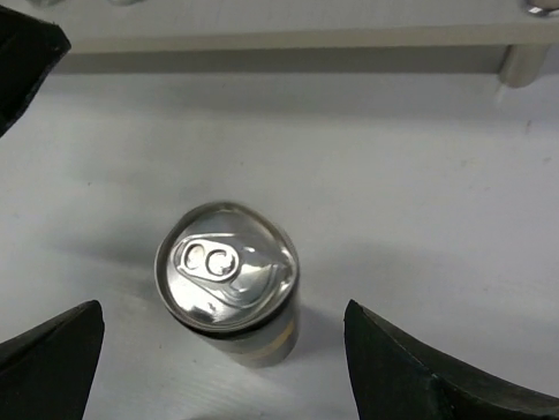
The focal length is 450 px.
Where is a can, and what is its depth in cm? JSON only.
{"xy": [226, 267], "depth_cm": 17.6}
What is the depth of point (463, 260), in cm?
29.4
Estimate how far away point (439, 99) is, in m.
0.335
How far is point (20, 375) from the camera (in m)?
0.095
